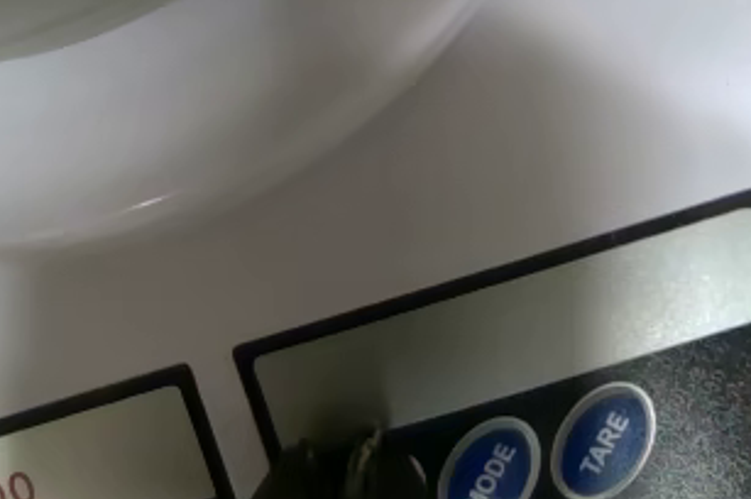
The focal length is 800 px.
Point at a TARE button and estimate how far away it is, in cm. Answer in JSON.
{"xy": [605, 441], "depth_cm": 9.5}
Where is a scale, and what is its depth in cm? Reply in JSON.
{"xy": [730, 140], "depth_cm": 9.3}
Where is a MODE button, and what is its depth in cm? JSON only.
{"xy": [490, 475], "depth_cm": 9.6}
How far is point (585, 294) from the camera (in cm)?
9.4
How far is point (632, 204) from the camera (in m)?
0.094
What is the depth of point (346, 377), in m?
0.095
